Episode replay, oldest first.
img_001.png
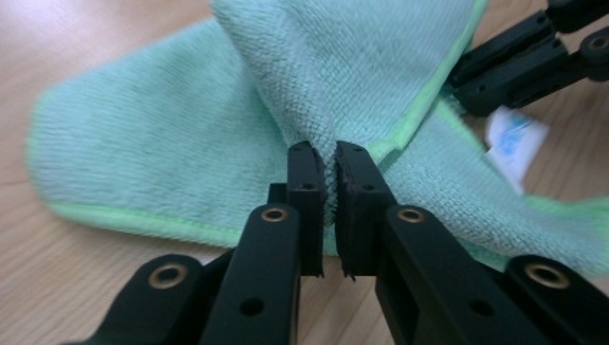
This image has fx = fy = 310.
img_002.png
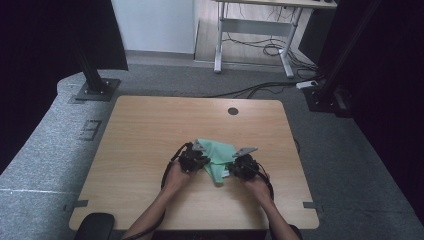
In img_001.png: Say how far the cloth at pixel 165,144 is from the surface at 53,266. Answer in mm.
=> Taking depth into account, the cloth at pixel 165,144 and the surface at 53,266 are 60 mm apart.
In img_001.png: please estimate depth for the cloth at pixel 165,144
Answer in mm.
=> The distance from the camera to the cloth at pixel 165,144 is 125 mm.
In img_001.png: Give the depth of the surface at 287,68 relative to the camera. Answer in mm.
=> The surface at 287,68 sits 101 mm from the camera.
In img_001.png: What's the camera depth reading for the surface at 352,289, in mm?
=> In camera coordinates, the surface at 352,289 has a depth of 117 mm.
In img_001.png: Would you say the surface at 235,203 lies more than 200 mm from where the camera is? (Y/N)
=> N
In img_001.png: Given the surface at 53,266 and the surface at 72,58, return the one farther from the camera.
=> Between the surface at 53,266 and the surface at 72,58, the more distant from the lens is the surface at 72,58.
